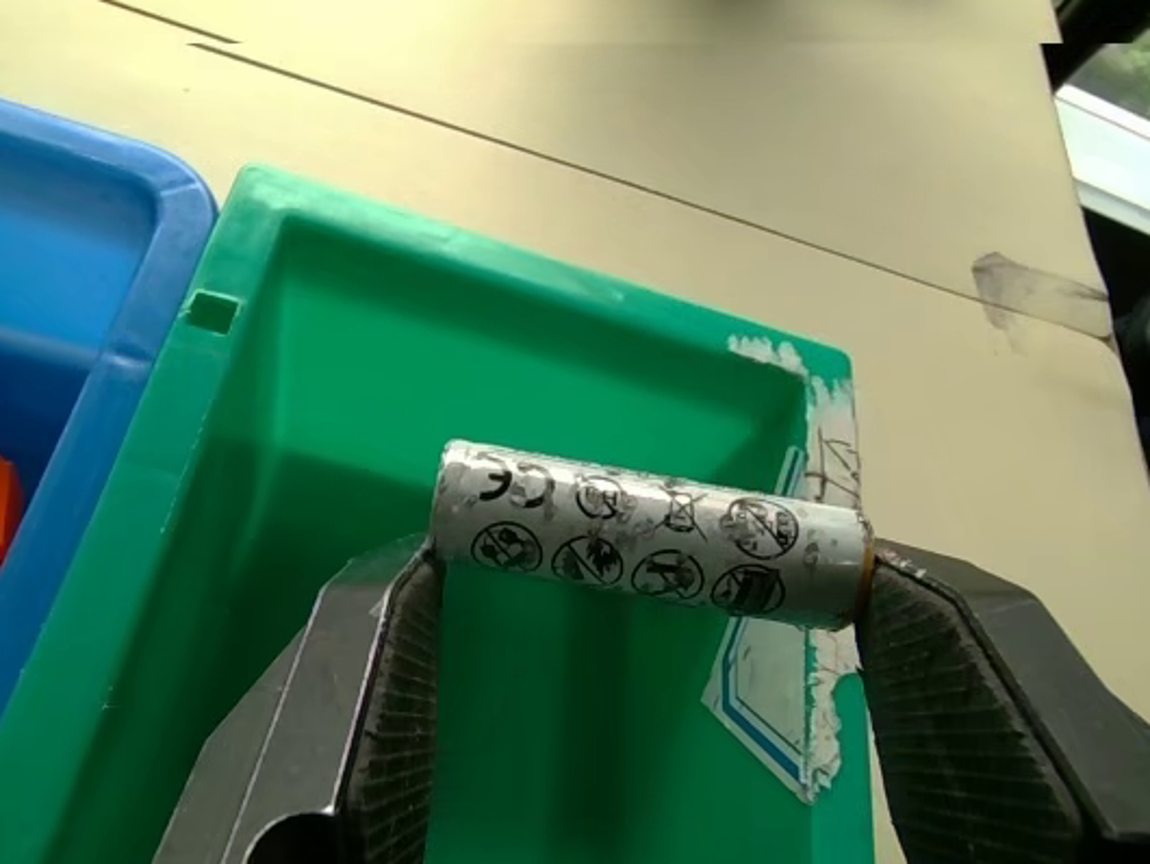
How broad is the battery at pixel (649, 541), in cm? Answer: 1.3 centimeters
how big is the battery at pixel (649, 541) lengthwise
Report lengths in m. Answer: 0.049 meters
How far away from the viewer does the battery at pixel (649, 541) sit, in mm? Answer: 95 millimeters
